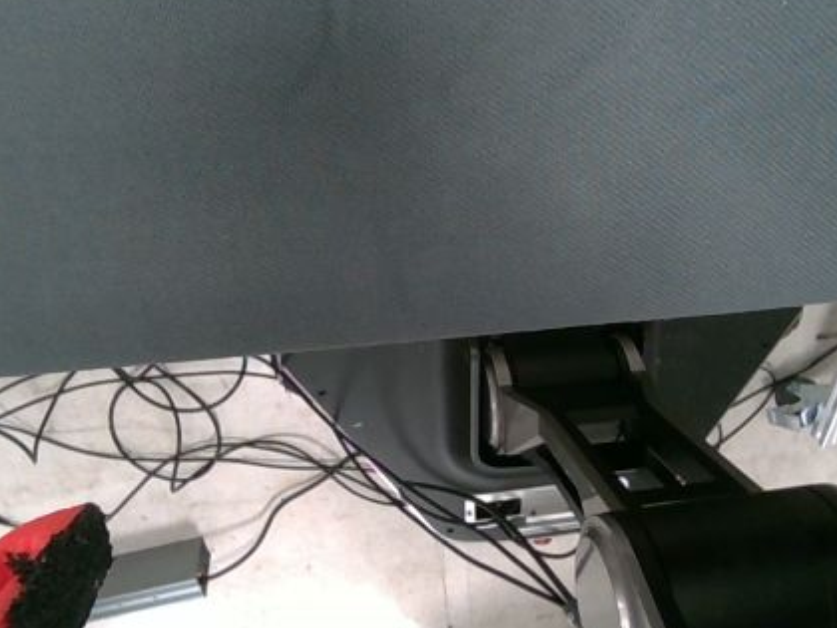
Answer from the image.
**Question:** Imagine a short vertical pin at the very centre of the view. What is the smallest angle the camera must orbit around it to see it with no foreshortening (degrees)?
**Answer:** 60

